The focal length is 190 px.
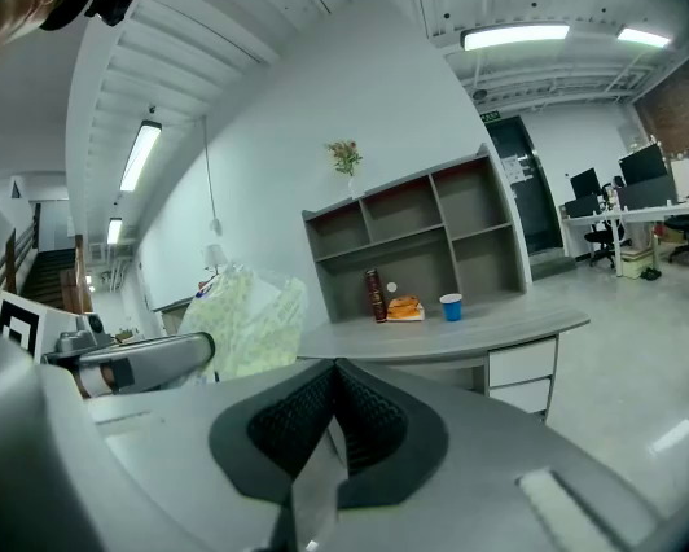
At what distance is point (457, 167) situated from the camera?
2.169 feet

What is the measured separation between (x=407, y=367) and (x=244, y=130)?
5.988 ft

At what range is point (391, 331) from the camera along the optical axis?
71.5 centimetres

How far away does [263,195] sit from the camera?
1202 mm

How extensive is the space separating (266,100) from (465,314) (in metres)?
1.80

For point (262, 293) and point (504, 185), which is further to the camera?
point (504, 185)

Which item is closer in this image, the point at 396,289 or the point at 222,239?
the point at 396,289

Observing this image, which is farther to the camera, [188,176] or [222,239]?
[188,176]

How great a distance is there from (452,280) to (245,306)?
0.89 meters

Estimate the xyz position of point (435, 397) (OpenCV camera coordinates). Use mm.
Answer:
(36, 47, 66)

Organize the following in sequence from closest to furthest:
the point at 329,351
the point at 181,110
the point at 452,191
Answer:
the point at 329,351 < the point at 452,191 < the point at 181,110

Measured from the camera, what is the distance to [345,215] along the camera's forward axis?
0.98 m

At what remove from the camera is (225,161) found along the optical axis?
4.346 ft

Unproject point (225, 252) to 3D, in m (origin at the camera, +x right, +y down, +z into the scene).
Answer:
(-0.982, -0.193, 1.459)

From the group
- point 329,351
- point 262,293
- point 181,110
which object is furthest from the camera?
point 181,110

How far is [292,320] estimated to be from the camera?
17.2 centimetres

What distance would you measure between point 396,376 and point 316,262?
0.90 m

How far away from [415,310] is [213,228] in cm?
167.8

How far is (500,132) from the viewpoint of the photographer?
110.3 cm

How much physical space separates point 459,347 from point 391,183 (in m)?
0.66

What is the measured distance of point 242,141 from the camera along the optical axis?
1.22m

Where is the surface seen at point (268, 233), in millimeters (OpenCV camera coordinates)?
(-505, -280, 1232)

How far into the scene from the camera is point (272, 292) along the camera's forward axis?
0.552 feet
